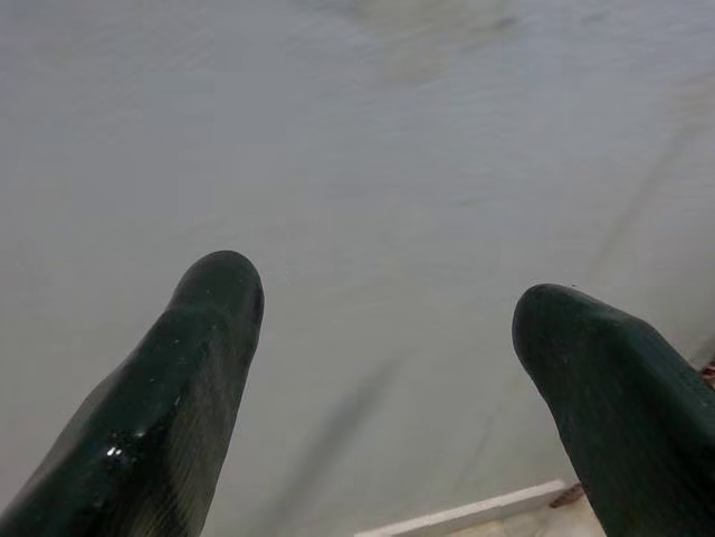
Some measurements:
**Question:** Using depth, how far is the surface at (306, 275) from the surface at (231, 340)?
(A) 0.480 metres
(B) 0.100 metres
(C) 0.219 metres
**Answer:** C

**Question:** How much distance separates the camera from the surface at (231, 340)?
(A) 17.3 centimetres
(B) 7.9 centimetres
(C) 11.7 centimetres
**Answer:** B

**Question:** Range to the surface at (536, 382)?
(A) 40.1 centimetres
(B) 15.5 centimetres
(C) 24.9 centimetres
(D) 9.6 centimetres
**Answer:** D

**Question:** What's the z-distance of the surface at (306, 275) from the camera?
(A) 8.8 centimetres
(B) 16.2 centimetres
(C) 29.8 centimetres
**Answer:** C

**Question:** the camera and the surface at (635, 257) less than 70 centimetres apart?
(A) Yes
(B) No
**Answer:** A

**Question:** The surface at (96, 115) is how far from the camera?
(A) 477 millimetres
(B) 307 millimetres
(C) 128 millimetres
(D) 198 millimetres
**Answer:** D

